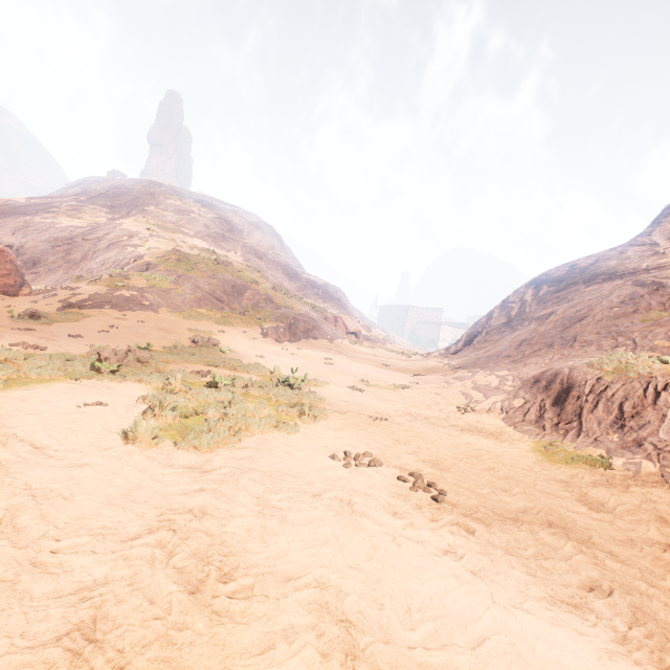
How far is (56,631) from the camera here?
2.00 m

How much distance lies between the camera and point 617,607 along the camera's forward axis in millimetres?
3020

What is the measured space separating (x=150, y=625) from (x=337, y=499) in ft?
7.38

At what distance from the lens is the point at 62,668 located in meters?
1.81

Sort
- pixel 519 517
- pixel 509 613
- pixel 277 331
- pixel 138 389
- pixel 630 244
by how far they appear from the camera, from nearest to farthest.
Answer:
pixel 509 613, pixel 519 517, pixel 138 389, pixel 277 331, pixel 630 244

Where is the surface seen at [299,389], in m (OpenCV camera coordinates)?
(-1.06, 1.65, 10.08)

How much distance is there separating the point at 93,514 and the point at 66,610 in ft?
3.55

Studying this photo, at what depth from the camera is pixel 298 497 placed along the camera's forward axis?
395 centimetres

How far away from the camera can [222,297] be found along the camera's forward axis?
25.5 m

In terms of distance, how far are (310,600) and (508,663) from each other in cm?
140

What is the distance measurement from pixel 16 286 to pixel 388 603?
23.3 meters

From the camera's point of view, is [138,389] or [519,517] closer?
[519,517]

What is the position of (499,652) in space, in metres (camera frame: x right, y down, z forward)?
(1.16, 2.23, 2.35)

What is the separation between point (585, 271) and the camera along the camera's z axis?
2588 centimetres

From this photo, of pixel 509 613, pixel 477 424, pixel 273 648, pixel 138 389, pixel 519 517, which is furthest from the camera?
pixel 477 424

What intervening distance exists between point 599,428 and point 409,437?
4150mm

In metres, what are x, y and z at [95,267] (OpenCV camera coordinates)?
(-19.78, -5.58, 27.70)

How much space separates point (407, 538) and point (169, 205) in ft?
209

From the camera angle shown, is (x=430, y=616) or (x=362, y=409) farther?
(x=362, y=409)

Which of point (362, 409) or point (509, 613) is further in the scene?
point (362, 409)

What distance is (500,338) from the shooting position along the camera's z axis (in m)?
24.7

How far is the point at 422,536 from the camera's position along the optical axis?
359 cm

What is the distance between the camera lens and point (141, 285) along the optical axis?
21.6 m
